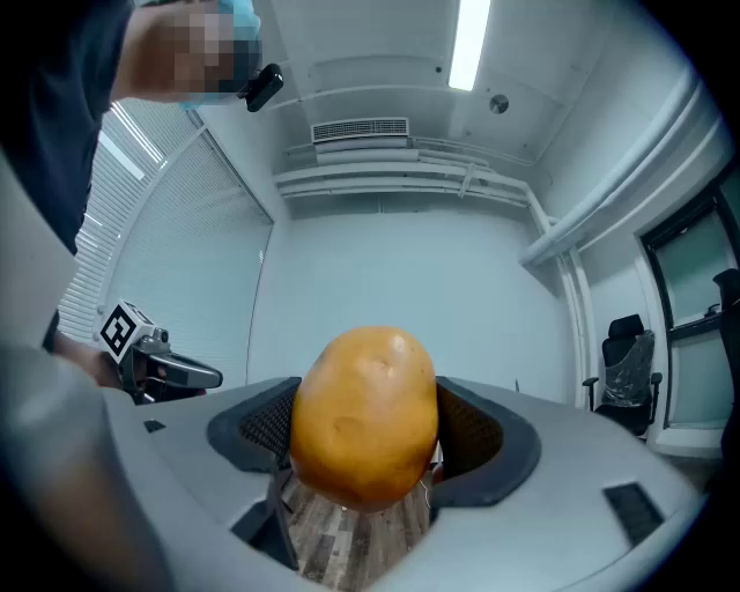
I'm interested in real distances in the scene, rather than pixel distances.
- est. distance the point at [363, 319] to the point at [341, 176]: 1.5 m
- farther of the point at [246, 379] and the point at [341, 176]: The point at [341, 176]
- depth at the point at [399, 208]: 2.0 m
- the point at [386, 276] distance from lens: 1.7 m
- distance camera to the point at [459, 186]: 1.6 m
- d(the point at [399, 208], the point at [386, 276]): 0.9 m
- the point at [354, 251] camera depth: 1.8 m
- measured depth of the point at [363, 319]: 1.6 m
